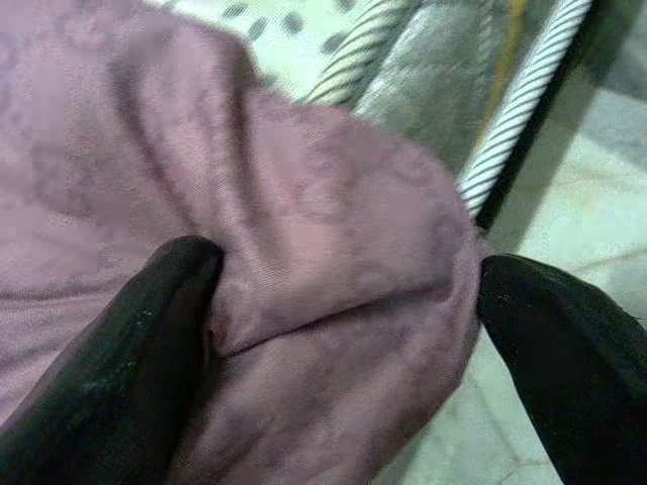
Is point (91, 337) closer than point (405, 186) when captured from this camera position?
Yes

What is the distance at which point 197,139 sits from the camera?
0.093 meters

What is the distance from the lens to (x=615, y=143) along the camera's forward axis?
0.518m

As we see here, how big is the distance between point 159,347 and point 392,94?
8.6cm

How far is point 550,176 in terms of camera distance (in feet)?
1.696

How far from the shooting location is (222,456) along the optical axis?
0.076 m

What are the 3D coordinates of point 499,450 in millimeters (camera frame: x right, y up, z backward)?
(182, -218, -428)

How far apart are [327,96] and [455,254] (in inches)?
1.90

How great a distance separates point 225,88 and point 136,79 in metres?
0.021

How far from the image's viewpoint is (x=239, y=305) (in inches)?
3.23

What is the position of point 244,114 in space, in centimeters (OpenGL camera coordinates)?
(-1.9, 3.0, -9.6)

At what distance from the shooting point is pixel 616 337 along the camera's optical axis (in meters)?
0.063

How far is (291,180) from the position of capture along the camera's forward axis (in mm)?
89

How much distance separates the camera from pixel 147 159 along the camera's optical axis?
0.314ft

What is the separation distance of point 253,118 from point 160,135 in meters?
0.022

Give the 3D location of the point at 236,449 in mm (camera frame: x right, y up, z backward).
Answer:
(-17, -39, -77)

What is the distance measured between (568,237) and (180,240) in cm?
51.2

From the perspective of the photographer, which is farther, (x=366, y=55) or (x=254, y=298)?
(x=366, y=55)

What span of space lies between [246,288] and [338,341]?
0.022 metres

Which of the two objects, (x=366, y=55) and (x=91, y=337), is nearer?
(x=91, y=337)

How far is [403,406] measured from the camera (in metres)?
0.087
